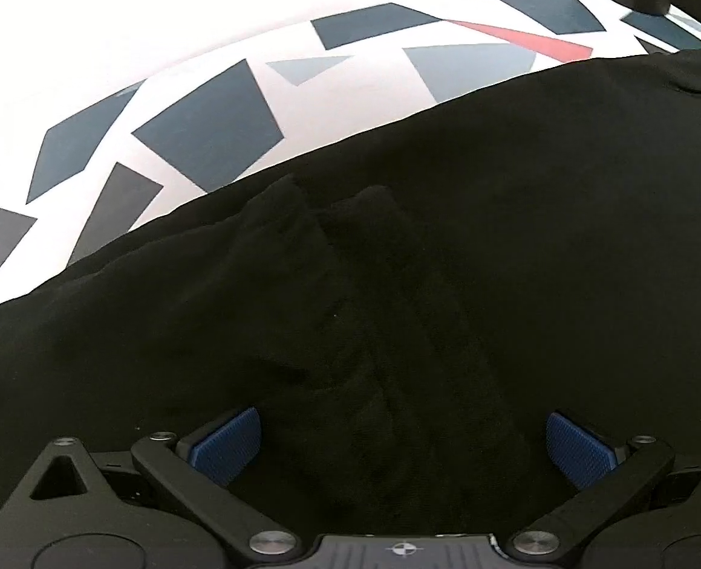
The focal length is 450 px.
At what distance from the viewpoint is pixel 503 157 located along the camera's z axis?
0.20 m

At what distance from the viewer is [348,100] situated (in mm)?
293

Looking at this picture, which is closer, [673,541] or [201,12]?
[673,541]

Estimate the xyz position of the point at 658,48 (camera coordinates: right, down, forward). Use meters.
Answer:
(0.284, -0.234, 0.314)

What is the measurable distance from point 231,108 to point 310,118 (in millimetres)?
69

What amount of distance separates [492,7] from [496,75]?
0.15m

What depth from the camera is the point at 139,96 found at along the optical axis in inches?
13.94

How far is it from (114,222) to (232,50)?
21.0 cm

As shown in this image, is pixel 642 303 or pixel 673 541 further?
pixel 642 303

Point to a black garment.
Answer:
(461,242)

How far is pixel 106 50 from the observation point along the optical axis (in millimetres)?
337

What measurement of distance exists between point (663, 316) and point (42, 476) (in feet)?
0.72

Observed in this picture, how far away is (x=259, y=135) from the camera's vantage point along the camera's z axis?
0.929 ft

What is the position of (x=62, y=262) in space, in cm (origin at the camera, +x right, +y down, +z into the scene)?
(-18.6, -1.6, 24.8)

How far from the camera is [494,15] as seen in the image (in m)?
0.36

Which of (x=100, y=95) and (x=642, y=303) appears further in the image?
(x=100, y=95)

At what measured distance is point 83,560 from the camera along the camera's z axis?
1.96 inches

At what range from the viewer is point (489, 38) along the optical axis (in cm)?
33.1
